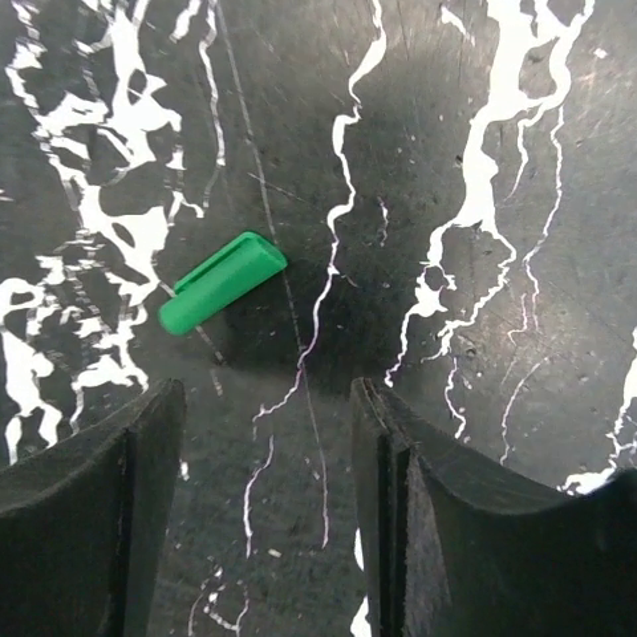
Input: How far forward along the tool axis does the green cap @ column 248, row 262 sit relative to the gripper's fingertips? A rough figure will do. Tell me briefly.
Output: Close to 4 centimeters.
